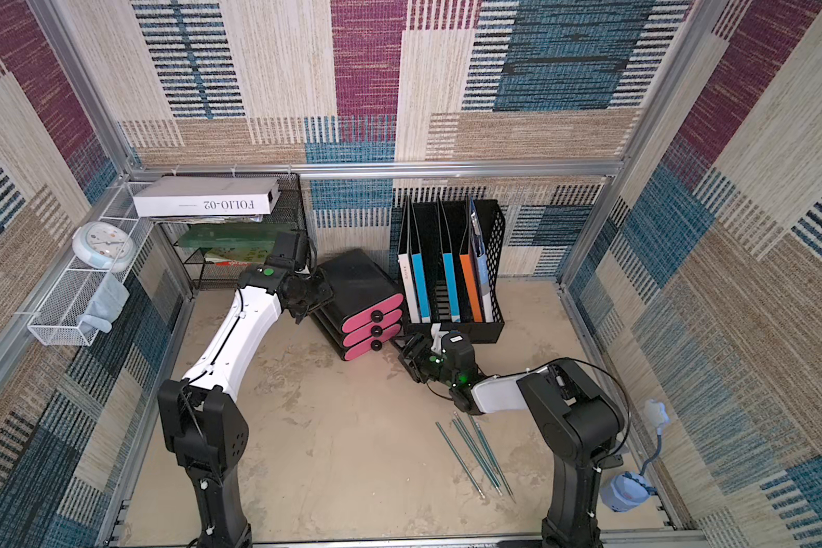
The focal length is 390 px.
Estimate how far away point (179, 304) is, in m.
1.239
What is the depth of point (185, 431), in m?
0.527
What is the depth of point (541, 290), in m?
1.217
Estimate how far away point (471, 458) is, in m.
0.887
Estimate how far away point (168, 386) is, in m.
0.499
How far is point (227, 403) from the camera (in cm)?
48.7
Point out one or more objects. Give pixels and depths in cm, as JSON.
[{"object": "pink top drawer", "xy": [373, 314], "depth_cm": 94.7}, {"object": "black drawer cabinet", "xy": [359, 303], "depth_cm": 94.6}, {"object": "white binder", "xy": [407, 275], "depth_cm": 90.4}]
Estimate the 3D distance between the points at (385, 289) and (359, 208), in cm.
24.9
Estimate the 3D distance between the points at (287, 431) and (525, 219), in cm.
85.9
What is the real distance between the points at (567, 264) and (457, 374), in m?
0.662
